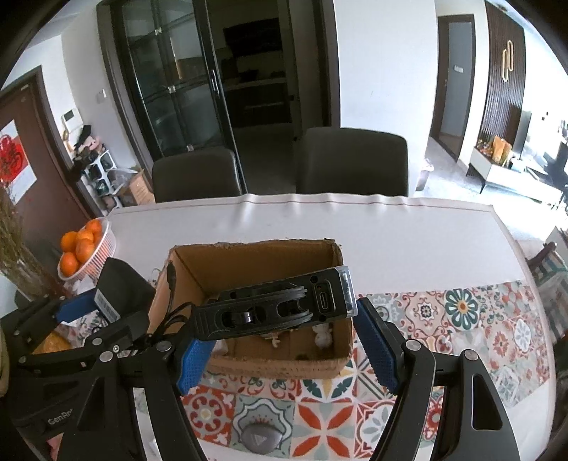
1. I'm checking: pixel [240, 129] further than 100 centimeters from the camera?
Yes.
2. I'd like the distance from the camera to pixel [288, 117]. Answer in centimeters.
288.6 centimeters or so.
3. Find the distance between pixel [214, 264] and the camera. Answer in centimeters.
Looks like 31.3 centimeters.
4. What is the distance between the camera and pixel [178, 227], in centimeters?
56.6 centimeters or so.
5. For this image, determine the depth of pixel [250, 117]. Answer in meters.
Its depth is about 2.918 meters.
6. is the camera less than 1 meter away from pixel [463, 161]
No.
